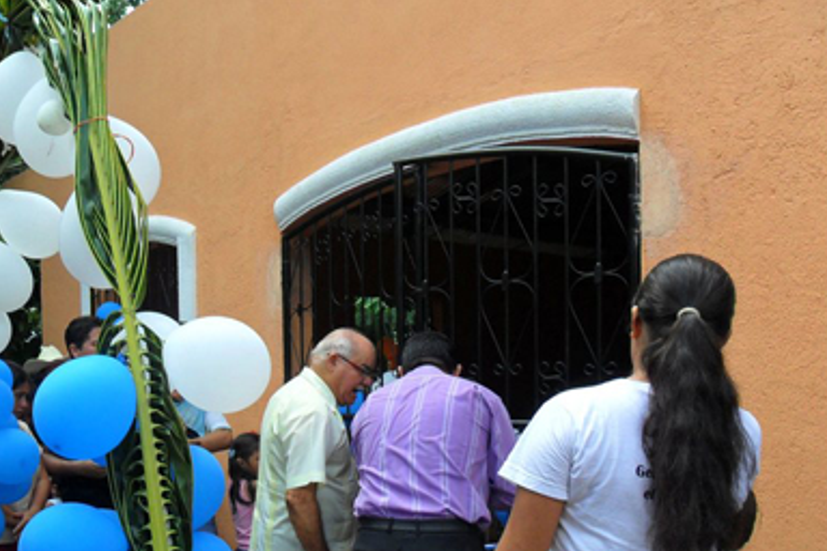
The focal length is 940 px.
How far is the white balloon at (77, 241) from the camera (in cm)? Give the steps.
Endpoints: (71, 194), (108, 288)
True size ≈ 24.5 cm
Apparent size = √((108 - 71)² + (288 - 194)²) = 101 px
Depth = focal length · true size / apparent size = 940 · 24.5 / 101 = 228.0 cm
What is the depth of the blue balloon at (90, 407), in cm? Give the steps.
Endpoints: (90, 355), (90, 461)
True size ≈ 21.6 cm
Apparent size = 461 - 355 = 106 px
Depth = focal length · true size / apparent size = 940 · 21.6 / 106 = 191.5 cm
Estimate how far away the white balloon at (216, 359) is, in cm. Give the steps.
Endpoints: (164, 365), (271, 365)
True size ≈ 25.0 cm
Apparent size = 271 - 164 = 107 px
Depth = focal length · true size / apparent size = 940 · 25.0 / 107 = 219.6 cm
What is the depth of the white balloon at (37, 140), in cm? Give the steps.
Endpoints: (29, 88), (65, 178)
True size ≈ 26.1 cm
Apparent size = √((65 - 29)² + (178 - 88)²) = 97 px
Depth = focal length · true size / apparent size = 940 · 26.1 / 97 = 252.9 cm
